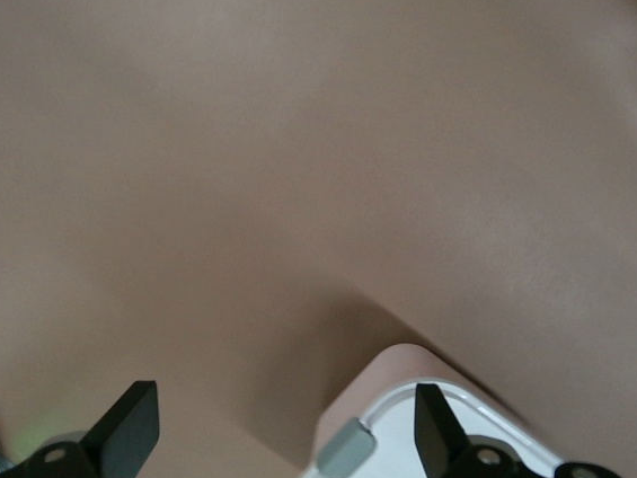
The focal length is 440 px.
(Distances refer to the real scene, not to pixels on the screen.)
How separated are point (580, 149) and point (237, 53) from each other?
1.301 feet

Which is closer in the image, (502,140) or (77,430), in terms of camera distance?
(502,140)

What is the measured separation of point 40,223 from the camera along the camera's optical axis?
1.724 feet

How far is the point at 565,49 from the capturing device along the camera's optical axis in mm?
468

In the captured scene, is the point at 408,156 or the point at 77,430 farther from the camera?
the point at 77,430

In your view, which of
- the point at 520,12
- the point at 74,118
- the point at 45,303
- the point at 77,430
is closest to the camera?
the point at 520,12

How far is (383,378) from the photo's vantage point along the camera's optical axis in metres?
0.459

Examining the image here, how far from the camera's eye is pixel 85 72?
0.486 m

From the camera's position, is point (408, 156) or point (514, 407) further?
point (514, 407)

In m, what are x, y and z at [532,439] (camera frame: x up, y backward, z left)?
(-0.198, -0.429, -0.212)

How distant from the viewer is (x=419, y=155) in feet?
1.630

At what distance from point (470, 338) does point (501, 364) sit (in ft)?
0.178

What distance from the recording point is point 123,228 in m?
0.524

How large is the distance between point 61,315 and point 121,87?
0.971ft

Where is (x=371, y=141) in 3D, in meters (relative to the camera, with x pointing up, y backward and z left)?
(0.110, -0.495, -0.060)

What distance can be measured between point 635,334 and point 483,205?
0.839ft

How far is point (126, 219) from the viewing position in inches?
20.53

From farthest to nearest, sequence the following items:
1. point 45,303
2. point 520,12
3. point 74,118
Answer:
point 45,303, point 74,118, point 520,12

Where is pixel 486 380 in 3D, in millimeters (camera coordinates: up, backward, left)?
(-181, -556, -214)

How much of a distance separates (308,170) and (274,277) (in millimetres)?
136

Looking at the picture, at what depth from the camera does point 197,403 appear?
574 mm

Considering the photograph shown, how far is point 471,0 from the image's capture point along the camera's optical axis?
0.460m

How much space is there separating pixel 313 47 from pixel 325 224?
0.196m
